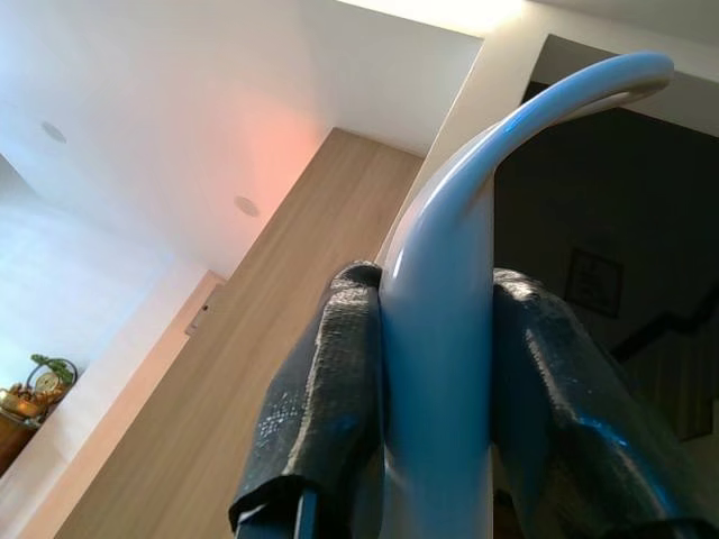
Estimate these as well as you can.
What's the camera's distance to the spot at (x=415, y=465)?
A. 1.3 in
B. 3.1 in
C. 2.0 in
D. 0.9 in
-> B.
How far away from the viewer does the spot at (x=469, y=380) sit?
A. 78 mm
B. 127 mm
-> A.
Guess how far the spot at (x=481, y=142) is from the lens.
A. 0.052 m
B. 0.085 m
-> B.
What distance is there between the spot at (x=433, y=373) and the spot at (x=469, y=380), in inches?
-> 0.3 in
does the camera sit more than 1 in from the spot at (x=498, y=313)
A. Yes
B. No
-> A.
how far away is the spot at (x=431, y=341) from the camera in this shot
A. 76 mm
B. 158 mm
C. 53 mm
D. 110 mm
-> A.
